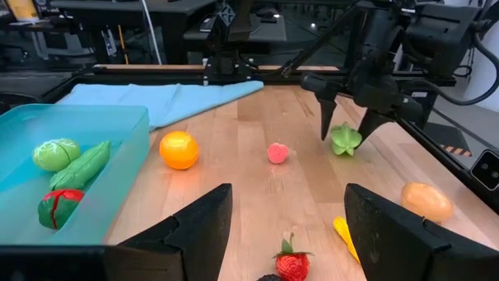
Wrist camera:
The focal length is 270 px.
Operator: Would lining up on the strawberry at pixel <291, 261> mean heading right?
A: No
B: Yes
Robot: B
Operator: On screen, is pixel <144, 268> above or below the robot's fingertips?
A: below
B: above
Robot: A
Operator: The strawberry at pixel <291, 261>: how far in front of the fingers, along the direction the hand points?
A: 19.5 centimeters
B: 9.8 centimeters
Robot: B
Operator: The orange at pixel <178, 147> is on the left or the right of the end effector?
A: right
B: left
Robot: B
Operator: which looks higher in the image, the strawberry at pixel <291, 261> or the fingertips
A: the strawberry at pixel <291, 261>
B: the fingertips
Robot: B
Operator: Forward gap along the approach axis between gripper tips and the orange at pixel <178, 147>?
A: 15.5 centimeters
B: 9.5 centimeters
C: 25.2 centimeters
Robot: C
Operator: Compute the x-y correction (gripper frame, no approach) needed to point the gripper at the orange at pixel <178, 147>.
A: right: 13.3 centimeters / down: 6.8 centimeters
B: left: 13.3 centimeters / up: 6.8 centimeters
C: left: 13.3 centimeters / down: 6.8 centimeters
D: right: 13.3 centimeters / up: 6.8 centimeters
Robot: C
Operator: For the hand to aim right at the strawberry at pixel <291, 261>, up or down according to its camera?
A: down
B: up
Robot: A
